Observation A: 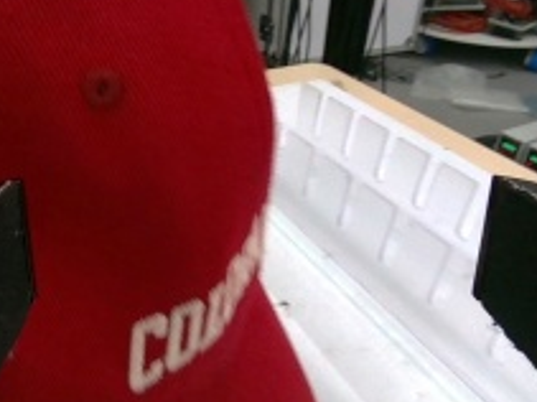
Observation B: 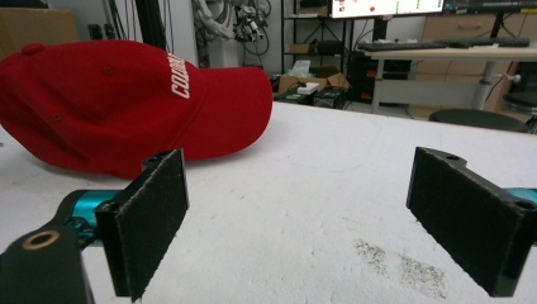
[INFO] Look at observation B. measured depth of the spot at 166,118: 26.2 centimeters
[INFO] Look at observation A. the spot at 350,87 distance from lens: 67.7 centimeters
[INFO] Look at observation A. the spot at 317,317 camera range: 33.1 centimeters
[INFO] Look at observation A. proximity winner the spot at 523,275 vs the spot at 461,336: The spot at 523,275
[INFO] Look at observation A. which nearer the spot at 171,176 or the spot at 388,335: The spot at 171,176
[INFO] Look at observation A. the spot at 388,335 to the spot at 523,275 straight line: 23.7 centimeters
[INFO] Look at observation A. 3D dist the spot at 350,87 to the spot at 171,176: 56.7 centimeters
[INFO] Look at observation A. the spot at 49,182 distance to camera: 12.8 centimeters
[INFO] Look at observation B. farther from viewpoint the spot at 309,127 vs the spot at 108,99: The spot at 309,127
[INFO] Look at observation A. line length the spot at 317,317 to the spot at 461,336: 7.7 centimeters
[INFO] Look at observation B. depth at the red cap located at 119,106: 24.9 centimeters
